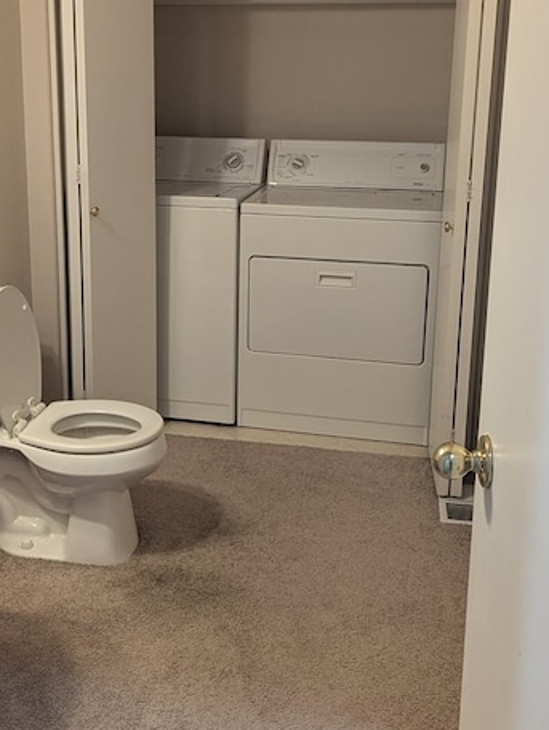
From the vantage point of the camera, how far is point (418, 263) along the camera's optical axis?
132 inches

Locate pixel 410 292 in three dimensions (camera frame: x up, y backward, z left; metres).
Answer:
(0.25, -3.39, -0.47)

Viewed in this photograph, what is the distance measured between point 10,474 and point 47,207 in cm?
98

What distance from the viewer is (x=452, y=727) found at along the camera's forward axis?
2.14m

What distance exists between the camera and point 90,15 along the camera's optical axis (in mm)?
2775

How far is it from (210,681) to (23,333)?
1.07 metres

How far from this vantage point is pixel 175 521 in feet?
9.74

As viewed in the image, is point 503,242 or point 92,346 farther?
point 92,346

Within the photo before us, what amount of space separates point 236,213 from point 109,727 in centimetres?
189

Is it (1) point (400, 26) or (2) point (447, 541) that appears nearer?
(2) point (447, 541)

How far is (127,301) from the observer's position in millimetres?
3253

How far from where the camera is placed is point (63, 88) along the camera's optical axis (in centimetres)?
305

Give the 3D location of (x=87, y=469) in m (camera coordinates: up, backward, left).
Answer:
(-0.27, -2.52, 0.48)

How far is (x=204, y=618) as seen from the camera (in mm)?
2481

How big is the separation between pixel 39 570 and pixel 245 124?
210 cm

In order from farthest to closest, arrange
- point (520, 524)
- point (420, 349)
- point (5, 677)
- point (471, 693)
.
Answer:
point (420, 349), point (5, 677), point (471, 693), point (520, 524)

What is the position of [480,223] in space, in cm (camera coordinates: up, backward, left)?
(41, -287, -60)

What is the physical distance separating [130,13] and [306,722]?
2.17 meters

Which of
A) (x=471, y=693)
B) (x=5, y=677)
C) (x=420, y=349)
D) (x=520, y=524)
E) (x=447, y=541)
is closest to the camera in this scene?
(x=520, y=524)

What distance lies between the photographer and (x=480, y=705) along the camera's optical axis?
1.23m

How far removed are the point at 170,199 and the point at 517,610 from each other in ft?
8.72

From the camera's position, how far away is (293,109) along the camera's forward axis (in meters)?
3.94

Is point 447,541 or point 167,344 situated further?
point 167,344
